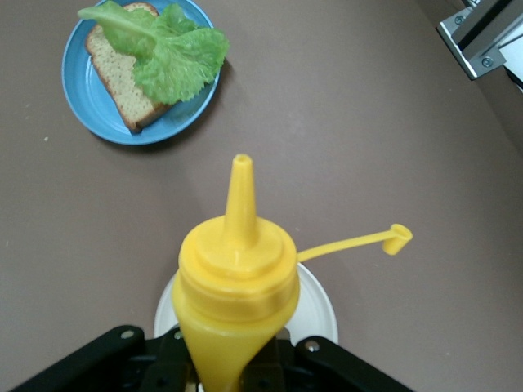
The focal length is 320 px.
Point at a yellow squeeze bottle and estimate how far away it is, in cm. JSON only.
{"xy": [237, 285], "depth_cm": 9.5}
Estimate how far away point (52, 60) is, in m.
0.424
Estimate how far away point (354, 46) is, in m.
0.387
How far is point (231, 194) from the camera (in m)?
0.098
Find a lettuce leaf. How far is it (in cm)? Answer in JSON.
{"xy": [178, 53], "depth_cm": 36.3}
